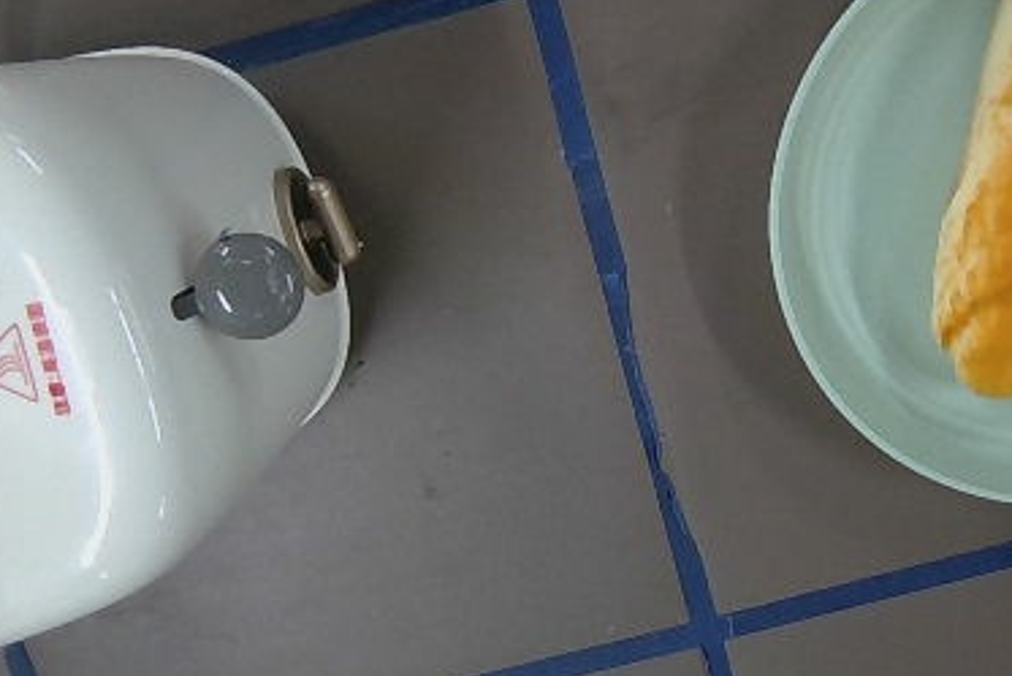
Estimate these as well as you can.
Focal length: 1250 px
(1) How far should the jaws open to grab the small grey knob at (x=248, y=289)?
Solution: 2.5 centimeters
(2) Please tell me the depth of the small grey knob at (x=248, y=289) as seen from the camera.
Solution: 28.2 centimeters
